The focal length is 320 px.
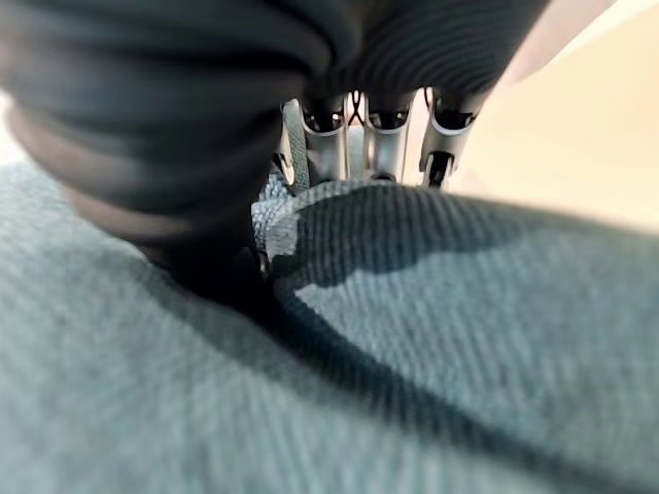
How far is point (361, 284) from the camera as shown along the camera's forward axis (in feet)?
0.26

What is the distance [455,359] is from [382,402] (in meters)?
0.02

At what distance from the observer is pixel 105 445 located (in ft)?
0.16

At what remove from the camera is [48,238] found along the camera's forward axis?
0.233ft

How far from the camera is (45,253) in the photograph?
7.8 centimetres

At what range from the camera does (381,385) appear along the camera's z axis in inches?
2.53

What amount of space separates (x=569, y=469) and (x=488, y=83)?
85 mm

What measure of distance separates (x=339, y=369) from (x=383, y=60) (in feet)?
0.21

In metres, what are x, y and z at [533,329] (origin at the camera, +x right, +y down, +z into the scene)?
(0.040, 0.012, 0.059)

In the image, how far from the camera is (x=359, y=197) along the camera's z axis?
0.09 metres

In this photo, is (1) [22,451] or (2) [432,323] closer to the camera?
(1) [22,451]

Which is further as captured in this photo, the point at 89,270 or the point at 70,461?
the point at 89,270

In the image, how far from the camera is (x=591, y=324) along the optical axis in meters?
0.06

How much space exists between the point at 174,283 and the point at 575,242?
8.3 centimetres

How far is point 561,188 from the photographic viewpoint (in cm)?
21.7

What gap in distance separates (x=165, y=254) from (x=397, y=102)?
0.329 feet

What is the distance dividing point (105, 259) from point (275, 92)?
0.170 ft

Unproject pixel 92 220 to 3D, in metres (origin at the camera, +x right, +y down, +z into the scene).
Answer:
(-0.034, -0.006, 0.049)

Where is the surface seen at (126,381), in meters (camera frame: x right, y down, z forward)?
(-0.028, 0.018, 0.048)

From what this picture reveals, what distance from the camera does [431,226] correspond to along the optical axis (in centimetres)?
7.9

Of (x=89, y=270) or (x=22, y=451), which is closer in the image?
(x=22, y=451)
